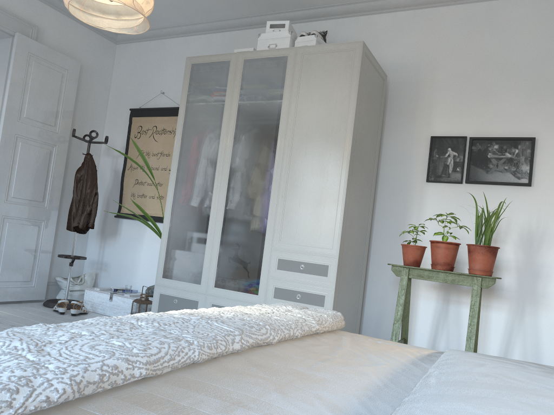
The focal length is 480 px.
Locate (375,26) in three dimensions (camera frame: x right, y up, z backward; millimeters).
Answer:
(793, 1524, -3853)

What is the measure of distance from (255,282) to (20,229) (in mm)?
2528

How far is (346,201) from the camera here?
305cm

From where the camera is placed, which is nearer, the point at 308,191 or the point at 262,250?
the point at 308,191

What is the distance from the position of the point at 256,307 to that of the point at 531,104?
108 inches

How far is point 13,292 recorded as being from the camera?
14.0 ft

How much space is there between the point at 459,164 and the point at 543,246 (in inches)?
30.6

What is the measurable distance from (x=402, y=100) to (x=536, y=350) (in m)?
1.99

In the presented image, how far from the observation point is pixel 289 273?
123 inches

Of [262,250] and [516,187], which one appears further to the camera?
[262,250]

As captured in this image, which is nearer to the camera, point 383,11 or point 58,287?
point 383,11

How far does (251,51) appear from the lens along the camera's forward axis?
137 inches

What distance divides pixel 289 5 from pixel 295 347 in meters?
3.56

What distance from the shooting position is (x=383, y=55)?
3.80 m

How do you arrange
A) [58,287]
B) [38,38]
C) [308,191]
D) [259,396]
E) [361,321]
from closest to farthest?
[259,396] → [308,191] → [361,321] → [38,38] → [58,287]

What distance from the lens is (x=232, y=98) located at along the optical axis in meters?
3.50

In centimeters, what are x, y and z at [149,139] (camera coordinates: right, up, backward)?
(-127, 76, -478)

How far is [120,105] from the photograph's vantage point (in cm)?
507

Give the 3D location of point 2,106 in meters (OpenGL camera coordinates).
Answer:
(-2.37, 0.95, -4.14)

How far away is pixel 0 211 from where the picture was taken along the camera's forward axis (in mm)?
4111

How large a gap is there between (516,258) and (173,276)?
424 centimetres

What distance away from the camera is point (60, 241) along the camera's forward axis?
4764mm

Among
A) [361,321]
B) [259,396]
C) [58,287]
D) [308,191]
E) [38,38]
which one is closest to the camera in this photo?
[259,396]
